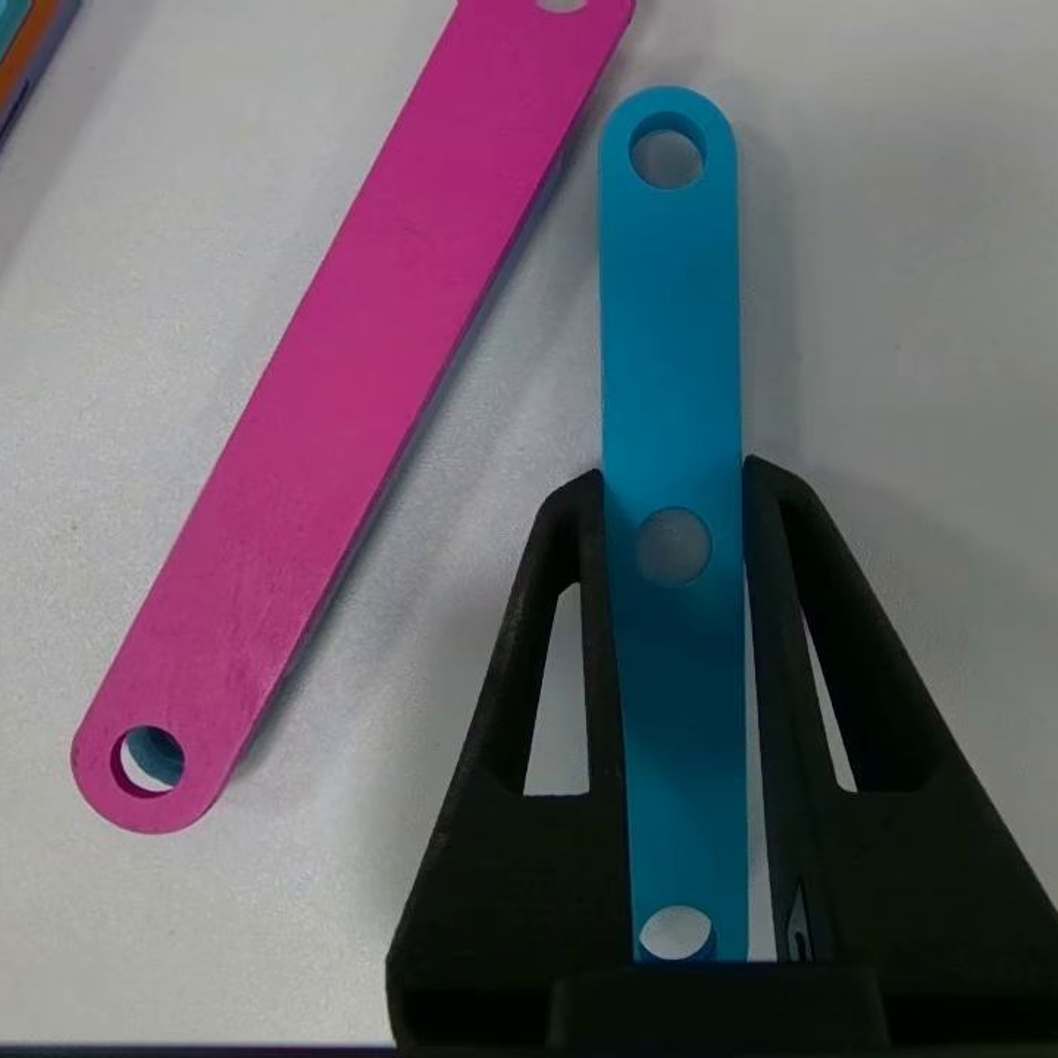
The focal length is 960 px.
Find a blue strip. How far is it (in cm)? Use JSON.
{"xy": [667, 229], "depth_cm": 12.4}
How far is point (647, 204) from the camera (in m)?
0.124
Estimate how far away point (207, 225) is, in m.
0.133
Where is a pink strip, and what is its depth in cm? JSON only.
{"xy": [516, 63], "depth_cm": 12.0}
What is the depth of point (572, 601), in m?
0.132
